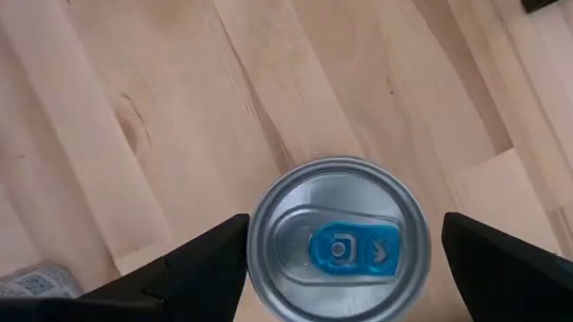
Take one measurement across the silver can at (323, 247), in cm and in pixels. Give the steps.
Actual size ≈ 4.9 cm
Endpoints: (248, 247), (430, 247)
Apparent size = 430 − 248 = 182 px
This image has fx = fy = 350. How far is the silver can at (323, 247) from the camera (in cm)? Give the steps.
Depth = focal length × actual size ÷ apparent size = 350 × 4.9 ÷ 182 = 9.4 cm
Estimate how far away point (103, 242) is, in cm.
23.1
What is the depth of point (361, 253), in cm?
9.0
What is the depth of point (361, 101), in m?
0.23
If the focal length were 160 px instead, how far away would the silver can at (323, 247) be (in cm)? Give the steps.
Depth = focal length × actual size ÷ apparent size = 160 × 4.9 ÷ 182 = 4.3 cm
